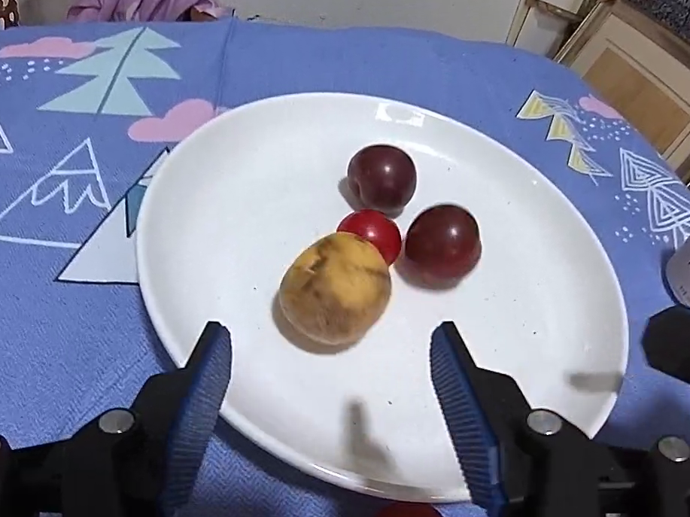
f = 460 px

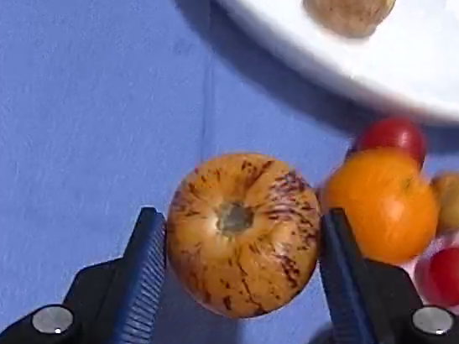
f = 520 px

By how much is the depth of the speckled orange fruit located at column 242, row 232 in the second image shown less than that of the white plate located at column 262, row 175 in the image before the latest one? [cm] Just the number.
16
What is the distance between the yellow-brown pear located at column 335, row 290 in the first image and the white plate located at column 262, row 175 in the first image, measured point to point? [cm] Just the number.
11
